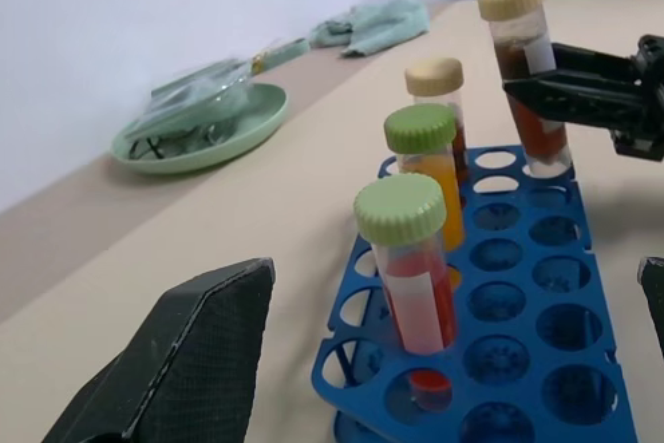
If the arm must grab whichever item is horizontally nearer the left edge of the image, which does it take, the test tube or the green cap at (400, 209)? the green cap
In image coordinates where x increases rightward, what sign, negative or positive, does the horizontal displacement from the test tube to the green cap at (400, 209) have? negative
